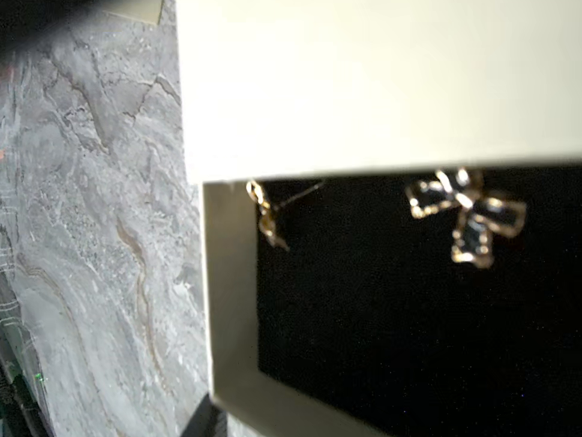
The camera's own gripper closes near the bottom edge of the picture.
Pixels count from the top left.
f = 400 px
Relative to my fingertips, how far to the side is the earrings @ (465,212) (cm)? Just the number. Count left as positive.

-3.3

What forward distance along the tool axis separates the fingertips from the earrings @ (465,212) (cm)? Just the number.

0.7

